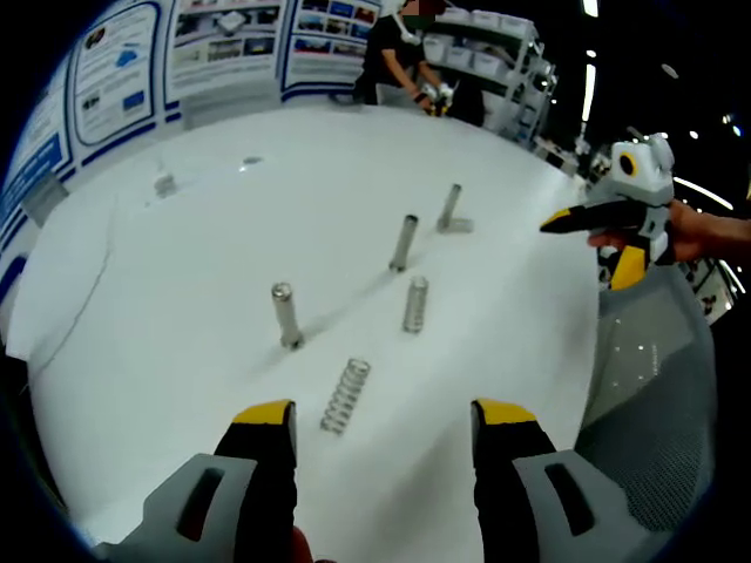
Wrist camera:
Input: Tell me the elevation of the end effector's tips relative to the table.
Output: approx. 1.6 inches
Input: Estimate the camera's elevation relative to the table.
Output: approx. 6.4 inches
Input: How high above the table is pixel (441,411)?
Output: approx. 0.0 inches
